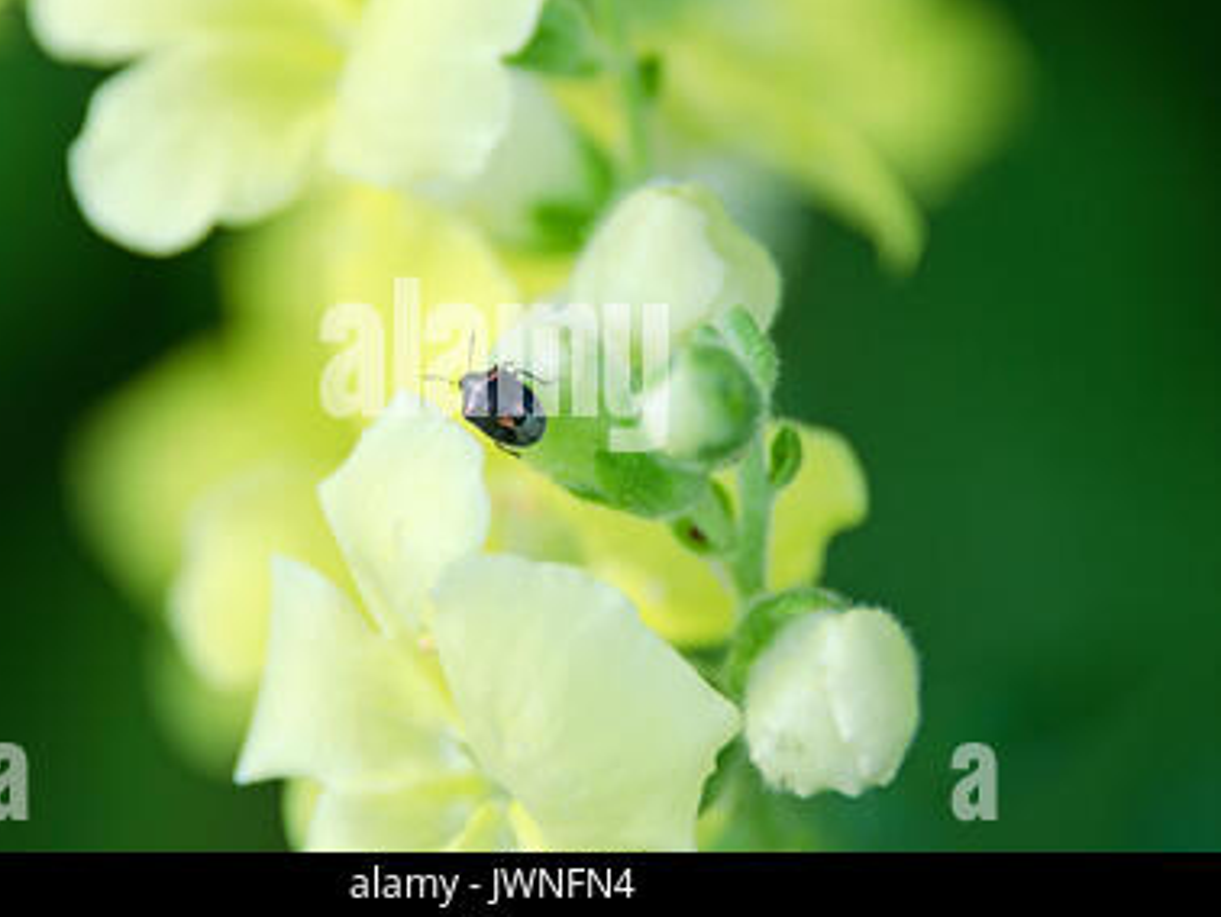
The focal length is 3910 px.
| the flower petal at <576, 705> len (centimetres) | 2 |
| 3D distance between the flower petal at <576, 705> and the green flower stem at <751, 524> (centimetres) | 2 |
